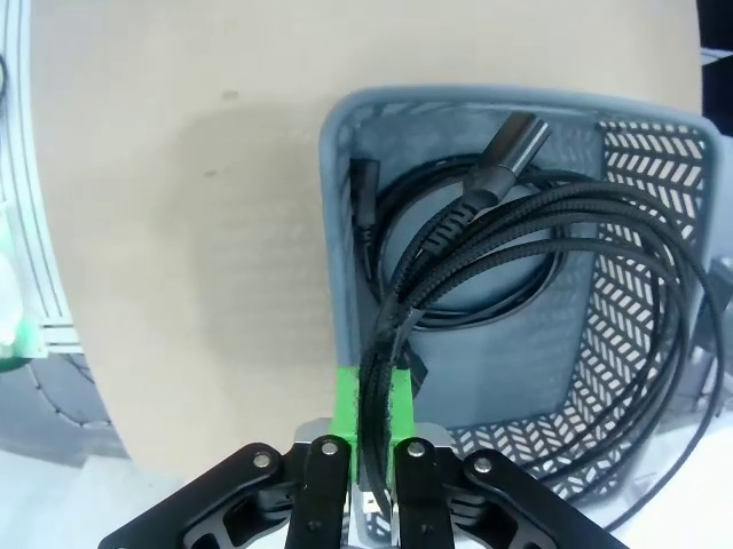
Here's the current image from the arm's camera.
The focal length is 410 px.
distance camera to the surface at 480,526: 9 cm
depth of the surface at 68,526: 112 cm
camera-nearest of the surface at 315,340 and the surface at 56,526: the surface at 315,340
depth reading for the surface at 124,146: 27 cm
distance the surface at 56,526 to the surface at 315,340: 169 cm
